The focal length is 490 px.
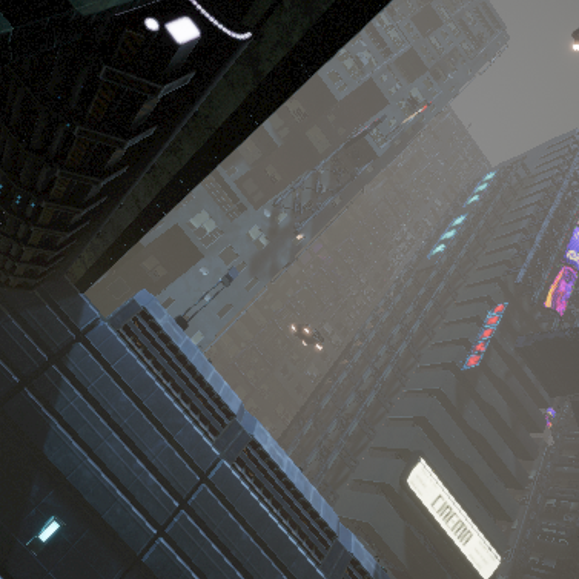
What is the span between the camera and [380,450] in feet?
131

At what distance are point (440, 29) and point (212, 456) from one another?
57586 millimetres

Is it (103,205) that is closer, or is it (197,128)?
(197,128)

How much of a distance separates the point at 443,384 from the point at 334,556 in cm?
2430

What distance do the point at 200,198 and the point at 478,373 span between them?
91.2 feet

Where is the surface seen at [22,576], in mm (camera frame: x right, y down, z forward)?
(-6904, 7308, 13479)

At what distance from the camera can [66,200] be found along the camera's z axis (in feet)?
27.3

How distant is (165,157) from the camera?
858cm

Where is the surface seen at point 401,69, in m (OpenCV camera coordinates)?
(12.80, -25.23, 53.88)

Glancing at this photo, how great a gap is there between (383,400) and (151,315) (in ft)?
96.3

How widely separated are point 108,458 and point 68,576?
2971 millimetres

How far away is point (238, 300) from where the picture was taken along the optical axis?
3489cm

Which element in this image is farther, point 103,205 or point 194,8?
point 103,205

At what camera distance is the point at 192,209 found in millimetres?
34341

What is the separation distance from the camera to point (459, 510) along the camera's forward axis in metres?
37.4

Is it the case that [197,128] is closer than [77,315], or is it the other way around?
[197,128]

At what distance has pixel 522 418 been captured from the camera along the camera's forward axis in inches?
1845

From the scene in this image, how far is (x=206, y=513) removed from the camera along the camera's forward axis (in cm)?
1624

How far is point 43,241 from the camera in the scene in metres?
10.5

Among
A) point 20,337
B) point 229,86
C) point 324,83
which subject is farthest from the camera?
point 324,83

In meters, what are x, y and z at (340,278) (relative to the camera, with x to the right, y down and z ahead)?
(7.58, -1.97, 74.13)

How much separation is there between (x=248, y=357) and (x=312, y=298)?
44.0 ft

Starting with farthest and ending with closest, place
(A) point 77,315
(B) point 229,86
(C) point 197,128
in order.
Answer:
1. (A) point 77,315
2. (C) point 197,128
3. (B) point 229,86
